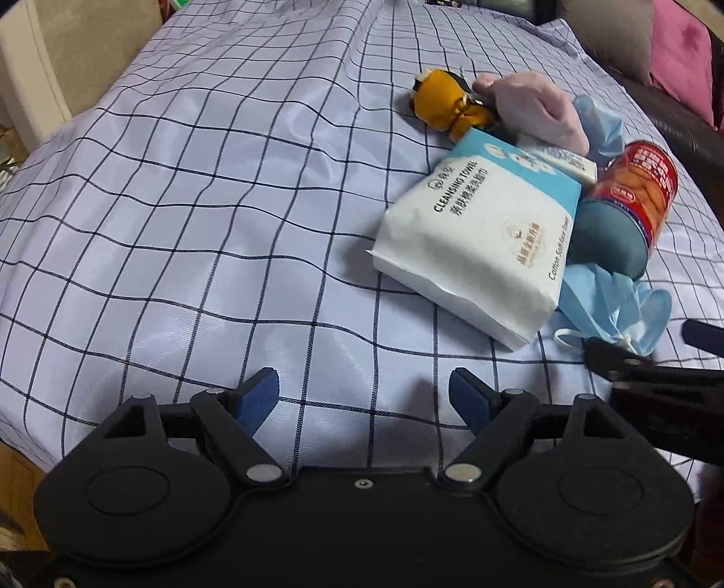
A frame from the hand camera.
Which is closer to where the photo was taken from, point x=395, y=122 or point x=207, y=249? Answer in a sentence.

That's point x=207, y=249.

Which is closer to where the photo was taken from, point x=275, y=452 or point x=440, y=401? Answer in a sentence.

That's point x=275, y=452.

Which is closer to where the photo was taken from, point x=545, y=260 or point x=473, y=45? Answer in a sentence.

That's point x=545, y=260.

